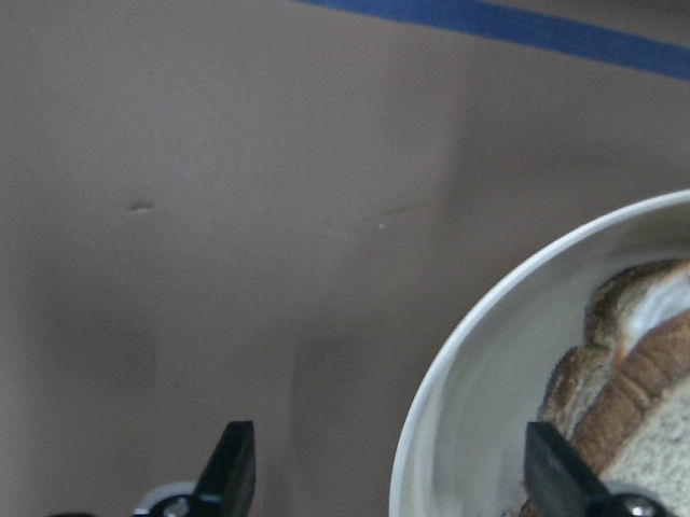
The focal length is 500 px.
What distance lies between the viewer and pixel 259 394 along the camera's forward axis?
0.578 ft

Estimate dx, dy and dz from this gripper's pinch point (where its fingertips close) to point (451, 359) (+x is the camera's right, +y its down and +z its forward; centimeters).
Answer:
(2.2, -2.4, 0.6)

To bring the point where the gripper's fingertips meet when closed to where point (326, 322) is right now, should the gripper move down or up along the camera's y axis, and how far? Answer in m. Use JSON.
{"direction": "up", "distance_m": 0.036}

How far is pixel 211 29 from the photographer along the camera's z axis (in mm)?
147

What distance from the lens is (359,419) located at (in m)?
0.182

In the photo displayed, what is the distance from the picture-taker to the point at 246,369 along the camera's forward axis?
0.570 feet

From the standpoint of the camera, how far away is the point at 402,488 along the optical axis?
0.169 metres

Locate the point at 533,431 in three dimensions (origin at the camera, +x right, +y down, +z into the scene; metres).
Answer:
(0.052, 0.050, 0.142)

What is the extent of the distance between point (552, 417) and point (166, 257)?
5.44 inches

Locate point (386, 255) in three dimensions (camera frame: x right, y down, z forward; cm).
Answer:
(1.2, -0.1, 16.8)

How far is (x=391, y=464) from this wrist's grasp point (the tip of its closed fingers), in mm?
34

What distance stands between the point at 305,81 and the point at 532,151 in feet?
0.252

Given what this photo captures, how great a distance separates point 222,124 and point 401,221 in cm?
6.5

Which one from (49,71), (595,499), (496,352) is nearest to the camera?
(595,499)

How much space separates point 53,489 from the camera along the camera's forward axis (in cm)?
17.8

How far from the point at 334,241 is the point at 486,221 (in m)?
0.052

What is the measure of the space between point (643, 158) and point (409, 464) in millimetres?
131

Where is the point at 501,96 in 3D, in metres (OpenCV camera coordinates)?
(0.048, -0.051, 0.159)

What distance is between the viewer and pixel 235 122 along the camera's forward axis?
15.4cm

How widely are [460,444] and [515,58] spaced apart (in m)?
0.133

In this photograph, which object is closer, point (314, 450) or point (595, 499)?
point (595, 499)

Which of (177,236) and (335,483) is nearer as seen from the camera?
(177,236)

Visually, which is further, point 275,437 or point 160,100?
point 275,437

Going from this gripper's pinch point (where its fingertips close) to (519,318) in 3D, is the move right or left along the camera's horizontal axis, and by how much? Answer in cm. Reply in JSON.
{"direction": "right", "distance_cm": 4.8}

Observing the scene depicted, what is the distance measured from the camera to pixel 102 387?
6.72 inches

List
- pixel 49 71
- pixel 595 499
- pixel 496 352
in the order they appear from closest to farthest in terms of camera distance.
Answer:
pixel 595 499 → pixel 49 71 → pixel 496 352

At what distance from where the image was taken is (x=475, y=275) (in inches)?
6.78
